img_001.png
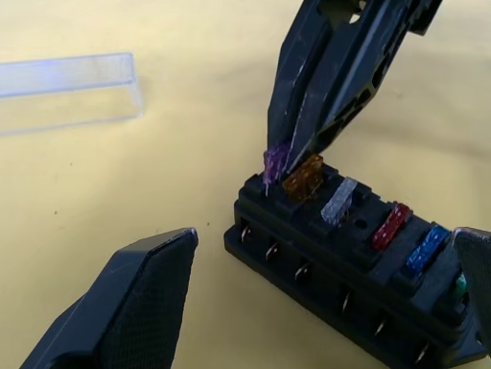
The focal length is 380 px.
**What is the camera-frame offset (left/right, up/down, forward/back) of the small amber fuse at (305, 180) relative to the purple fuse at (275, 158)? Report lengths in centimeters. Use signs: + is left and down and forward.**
(-1.1, 0.8, -0.1)

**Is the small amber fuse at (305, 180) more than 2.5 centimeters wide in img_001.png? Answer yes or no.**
No.

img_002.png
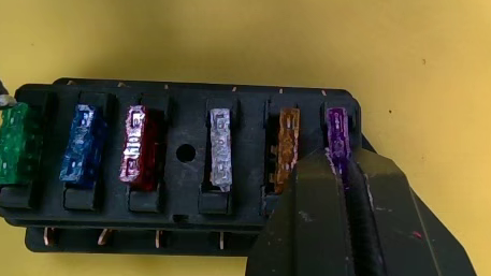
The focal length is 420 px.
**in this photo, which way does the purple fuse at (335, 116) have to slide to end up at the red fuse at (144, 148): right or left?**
left

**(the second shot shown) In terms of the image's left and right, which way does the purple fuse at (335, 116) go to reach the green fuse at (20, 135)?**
left

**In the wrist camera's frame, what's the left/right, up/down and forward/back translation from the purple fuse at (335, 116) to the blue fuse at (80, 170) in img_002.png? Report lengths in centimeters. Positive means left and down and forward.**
(5.9, 1.2, -1.2)

